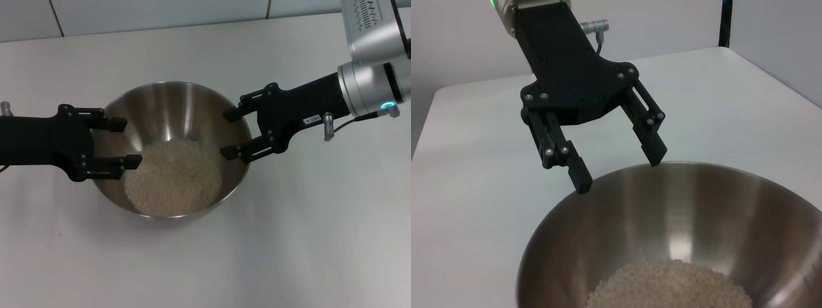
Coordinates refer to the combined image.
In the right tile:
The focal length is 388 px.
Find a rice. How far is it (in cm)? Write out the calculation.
Position in the image: (668, 285)
Opposite edges: (599, 283), (734, 283)
Apparent span = 734 - 599 = 135 px
Physical span ~ 11.7 cm
Distance = focal length * physical span / apparent span = 388 * 11.7 / 135 = 33.6 cm
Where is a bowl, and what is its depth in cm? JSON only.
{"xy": [731, 206], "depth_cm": 35.3}
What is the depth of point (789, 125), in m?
0.567
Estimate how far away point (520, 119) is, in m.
0.629
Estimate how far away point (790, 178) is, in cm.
46.6
